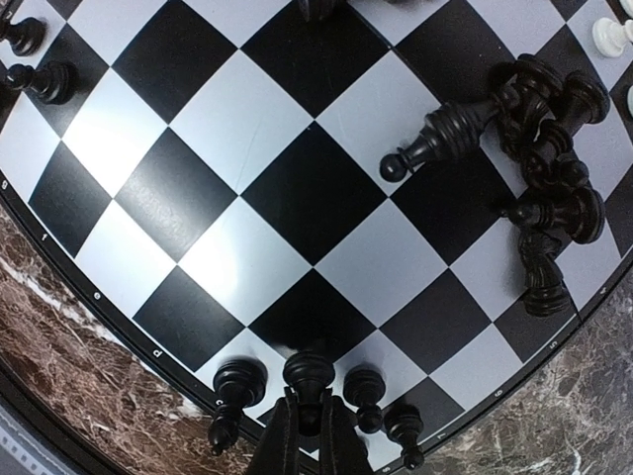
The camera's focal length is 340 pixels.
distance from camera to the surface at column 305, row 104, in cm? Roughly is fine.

Approx. 9 centimetres.

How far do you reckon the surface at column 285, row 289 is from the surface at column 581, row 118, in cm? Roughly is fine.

Approx. 11 centimetres.

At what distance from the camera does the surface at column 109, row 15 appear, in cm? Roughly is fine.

Approx. 8 centimetres.

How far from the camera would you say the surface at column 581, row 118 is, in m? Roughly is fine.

Approx. 0.08 metres.

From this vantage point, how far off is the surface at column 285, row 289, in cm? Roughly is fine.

Approx. 11 centimetres.

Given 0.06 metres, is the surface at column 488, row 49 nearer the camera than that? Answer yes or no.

No.

